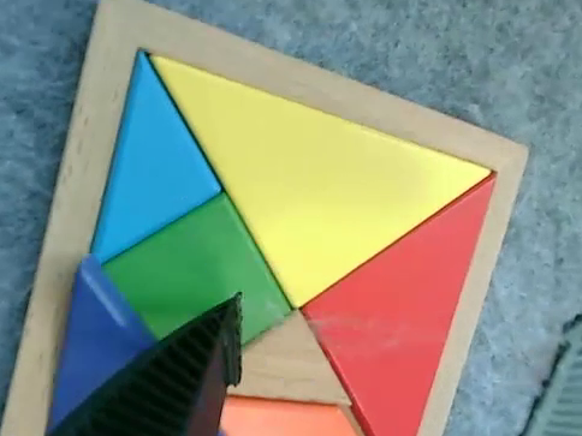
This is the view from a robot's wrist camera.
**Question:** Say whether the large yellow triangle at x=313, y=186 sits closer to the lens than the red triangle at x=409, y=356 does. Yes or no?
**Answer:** yes

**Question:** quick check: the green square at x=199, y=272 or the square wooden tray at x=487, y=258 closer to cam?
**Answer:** Pretty sure it's the green square.

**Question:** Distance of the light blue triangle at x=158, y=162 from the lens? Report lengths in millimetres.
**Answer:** About 117 millimetres from the camera.

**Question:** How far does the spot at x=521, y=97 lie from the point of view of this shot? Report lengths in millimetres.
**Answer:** 168 millimetres.

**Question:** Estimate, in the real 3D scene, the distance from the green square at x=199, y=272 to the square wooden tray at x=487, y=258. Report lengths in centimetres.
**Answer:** About 8.6 centimetres apart.

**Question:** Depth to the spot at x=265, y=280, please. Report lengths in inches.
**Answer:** Depth: 5.2 inches.

